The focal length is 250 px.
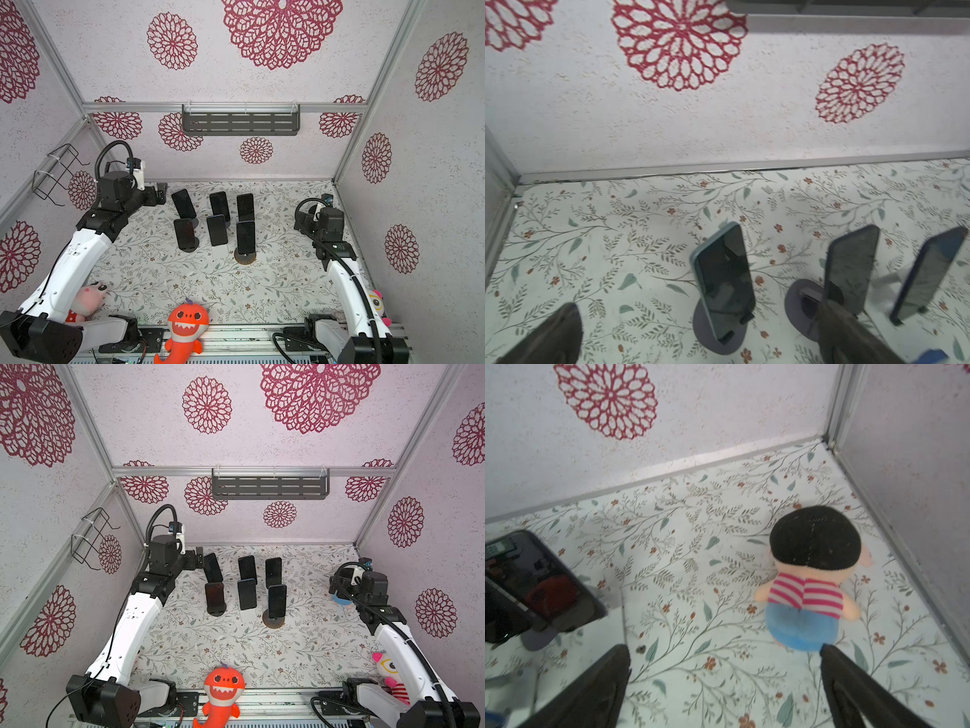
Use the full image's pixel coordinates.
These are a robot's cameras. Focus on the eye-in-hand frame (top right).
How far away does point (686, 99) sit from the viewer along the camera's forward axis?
0.47 meters

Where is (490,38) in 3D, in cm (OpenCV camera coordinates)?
(-34.4, -19.6, 32.5)

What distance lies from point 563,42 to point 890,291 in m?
0.64

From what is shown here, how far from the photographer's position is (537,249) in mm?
414

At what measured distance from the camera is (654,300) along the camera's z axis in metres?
0.40

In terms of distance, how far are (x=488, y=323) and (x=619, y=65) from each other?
0.42m

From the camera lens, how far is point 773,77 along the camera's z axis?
47.8 cm

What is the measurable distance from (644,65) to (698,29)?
102 mm

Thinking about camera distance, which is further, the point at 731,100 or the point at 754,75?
the point at 731,100

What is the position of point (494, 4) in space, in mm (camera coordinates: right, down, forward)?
(-314, -224, 300)

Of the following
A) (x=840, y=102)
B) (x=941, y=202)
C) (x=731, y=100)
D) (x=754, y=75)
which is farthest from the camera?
(x=941, y=202)

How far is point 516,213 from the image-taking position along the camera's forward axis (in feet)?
1.46

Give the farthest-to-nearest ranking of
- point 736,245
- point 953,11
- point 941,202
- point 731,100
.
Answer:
point 941,202
point 731,100
point 953,11
point 736,245

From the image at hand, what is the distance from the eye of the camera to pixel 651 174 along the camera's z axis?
55.2 centimetres

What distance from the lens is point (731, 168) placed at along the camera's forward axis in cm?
58.9

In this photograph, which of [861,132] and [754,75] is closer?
[754,75]

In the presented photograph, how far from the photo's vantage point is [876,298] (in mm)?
445

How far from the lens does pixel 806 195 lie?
1.856 feet

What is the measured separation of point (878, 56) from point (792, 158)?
0.849ft

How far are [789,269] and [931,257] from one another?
0.20 m

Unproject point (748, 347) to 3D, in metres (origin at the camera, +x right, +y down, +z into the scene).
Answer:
(0.029, 0.226, 0.381)

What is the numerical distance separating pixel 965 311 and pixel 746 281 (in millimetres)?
392

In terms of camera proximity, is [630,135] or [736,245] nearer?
[736,245]
